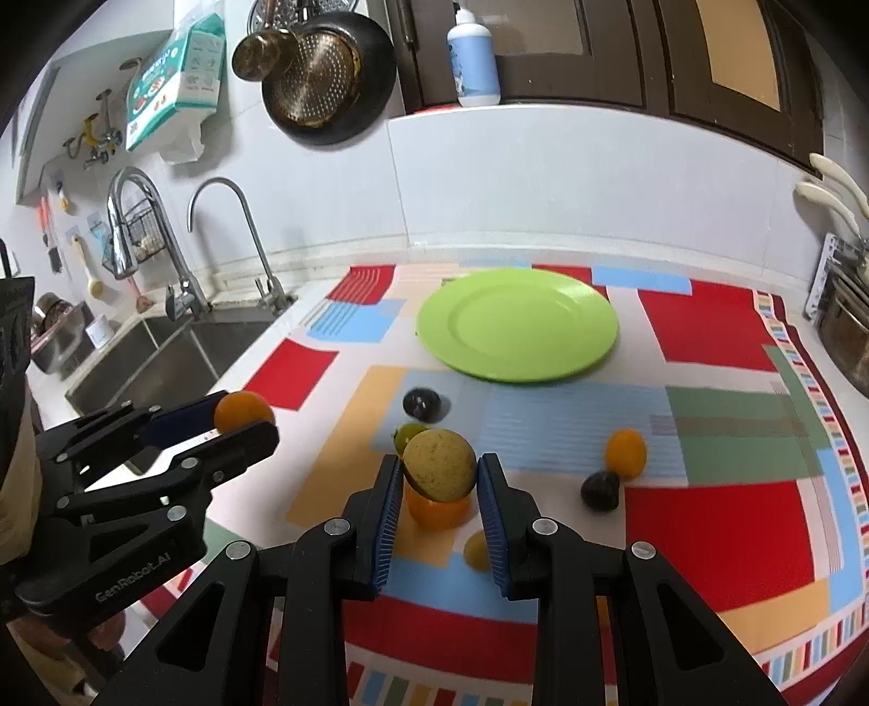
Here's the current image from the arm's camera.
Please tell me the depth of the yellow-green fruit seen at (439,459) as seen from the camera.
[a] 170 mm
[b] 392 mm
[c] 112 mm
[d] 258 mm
c
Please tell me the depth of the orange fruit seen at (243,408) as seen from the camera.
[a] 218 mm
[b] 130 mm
b
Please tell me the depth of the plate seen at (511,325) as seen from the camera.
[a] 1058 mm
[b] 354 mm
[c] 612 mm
b
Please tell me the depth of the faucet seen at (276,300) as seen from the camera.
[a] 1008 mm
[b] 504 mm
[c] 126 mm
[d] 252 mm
b
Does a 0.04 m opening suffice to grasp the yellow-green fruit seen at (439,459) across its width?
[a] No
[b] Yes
b
